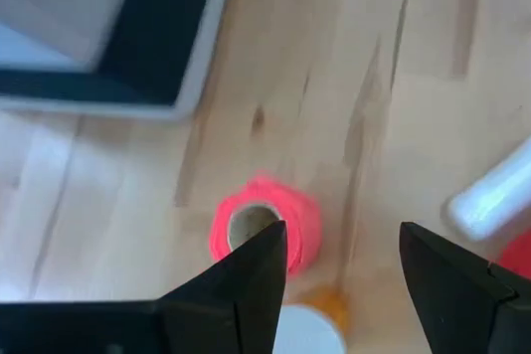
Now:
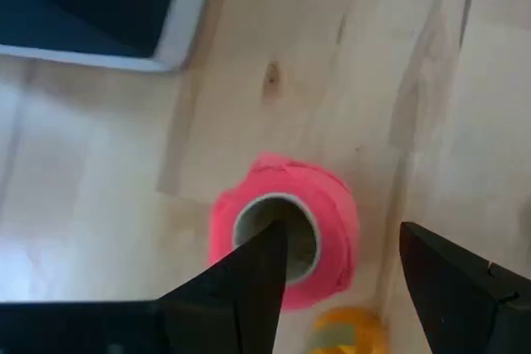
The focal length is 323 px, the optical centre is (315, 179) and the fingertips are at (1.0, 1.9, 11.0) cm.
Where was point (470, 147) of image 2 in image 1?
[402, 164]
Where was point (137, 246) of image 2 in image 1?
[156, 247]
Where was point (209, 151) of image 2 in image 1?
[212, 175]
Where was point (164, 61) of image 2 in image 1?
[180, 109]
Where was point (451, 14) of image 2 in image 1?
[384, 68]
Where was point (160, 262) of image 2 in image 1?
[173, 258]
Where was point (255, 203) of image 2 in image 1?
[244, 210]
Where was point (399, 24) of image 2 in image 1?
[347, 77]
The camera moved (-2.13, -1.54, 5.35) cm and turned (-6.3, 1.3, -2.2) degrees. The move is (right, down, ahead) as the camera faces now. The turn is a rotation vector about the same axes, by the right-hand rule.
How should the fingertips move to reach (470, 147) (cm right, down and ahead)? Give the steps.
Same point in image 1: (402, 164)
Lens distortion: small
Without the rotation = (402, 164) rotated by (6.3, -1.3, 2.2) degrees = (396, 132)
Shift in x = 396 - 470 = -74 px
Pixels from centre = 396 - 315 = 81 px
Depth = (focal length · move right - pixels from centre · move ahead) / shift = (323 · (-2.13) - 81 · 5.35) / (-74) = (-687.99 - 433.35) / (-74) = -1121.34 / (-74) = 15.2 cm
Right of the camera = (x - centre x) · depth / focal length = (470 - 315) · 15.2 / 323 = 7.3 cm
Down from the camera = (y - centre y) · depth / focal length = (147 - 179) · 15.2 / 323 = -1.5 cm
From the fingertips = (right, down, depth) - fingertips = (7.3, -1.5, 15.2) - (1.0, 1.9, 11.0) = (6.3, -3.4, 4.2) cm
Between the fingers? no
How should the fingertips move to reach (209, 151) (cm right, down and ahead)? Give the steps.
Same point in image 1: (212, 175)
Lens distortion: small
Without the rotation = (212, 175) rotated by (6.3, -1.3, 2.2) degrees = (204, 135)
Shift in y = 135 - 151 = -16 px
Pixels from centre = 135 - 179 = -44 px
Depth = (focal length · move down - pixels from centre · move ahead) / shift = (323 · (-1.54) - (-44) · 5.35) / (-16) = (-497.42 - (-235.4)) / (-16) = -262.02 / (-16) = 16.4 cm
Right of the camera = (x - centre x) · depth / focal length = (209 - 315) · 16.4 / 323 = -5.4 cm
Down from the camera = (y - centre y) · depth / focal length = (151 - 179) · 16.4 / 323 = -1.4 cm
From the fingertips = (right, down, depth) - fingertips = (-5.4, -1.4, 16.4) - (1.0, 1.9, 11.0) = (-6.4, -3.3, 5.4) cm
Between the fingers? no
